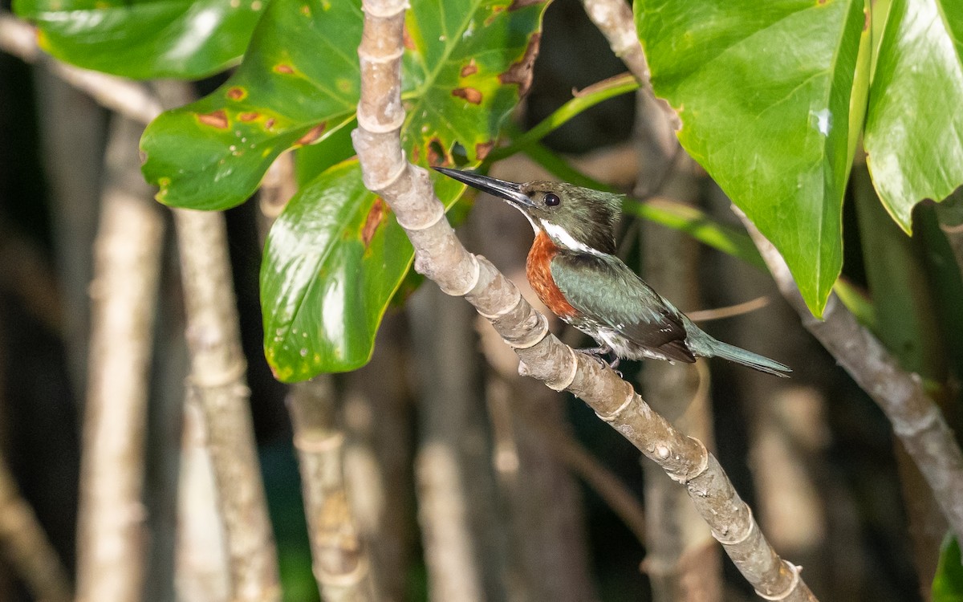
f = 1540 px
Can you tell how far point (902,315) is from the camera? A rough figure will do.
Answer:
Somewhere near 30 inches.
What distance is the green leaf located at (332,273) from the camera at? A rough figure will do.
Answer:
Maybe 27 inches.
what depth is point (588,239) at
A rough figure will do.
Answer:
It's 28 inches away.
Camera distance of the perched bird located at (602,278)? A rough figure will do.
Answer:
It's roughly 28 inches from the lens.
